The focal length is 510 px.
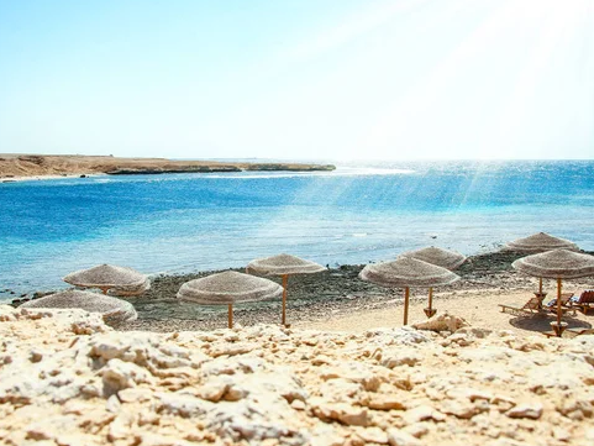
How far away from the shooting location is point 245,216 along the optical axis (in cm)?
4932

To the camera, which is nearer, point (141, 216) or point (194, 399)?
point (194, 399)

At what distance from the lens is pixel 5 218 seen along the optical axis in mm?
44515

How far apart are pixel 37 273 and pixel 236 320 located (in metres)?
12.8

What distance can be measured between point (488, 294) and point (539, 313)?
3.88 metres

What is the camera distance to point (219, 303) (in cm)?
1143

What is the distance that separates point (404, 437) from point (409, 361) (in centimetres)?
167

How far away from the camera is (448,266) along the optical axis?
622 inches

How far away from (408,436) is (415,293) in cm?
1707

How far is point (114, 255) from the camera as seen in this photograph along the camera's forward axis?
1144 inches

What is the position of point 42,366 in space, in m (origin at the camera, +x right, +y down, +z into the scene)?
(-2.23, 1.26, 4.42)

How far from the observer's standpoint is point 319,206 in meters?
59.4

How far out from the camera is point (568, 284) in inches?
838

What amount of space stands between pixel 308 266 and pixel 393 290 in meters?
7.70

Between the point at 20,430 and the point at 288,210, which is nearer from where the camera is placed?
the point at 20,430

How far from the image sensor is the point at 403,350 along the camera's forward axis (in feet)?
18.5

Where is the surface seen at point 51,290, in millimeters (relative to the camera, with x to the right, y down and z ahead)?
(-9955, 2756, 20437)

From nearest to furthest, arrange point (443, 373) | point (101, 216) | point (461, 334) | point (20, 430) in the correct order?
point (20, 430)
point (443, 373)
point (461, 334)
point (101, 216)

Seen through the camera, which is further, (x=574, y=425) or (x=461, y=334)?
(x=461, y=334)

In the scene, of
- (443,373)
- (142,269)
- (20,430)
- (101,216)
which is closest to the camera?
(20,430)

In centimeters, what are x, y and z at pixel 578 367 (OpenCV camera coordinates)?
(264, 136, 488)

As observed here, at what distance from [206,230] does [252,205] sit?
21.6 metres

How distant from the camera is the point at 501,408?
4.10 metres
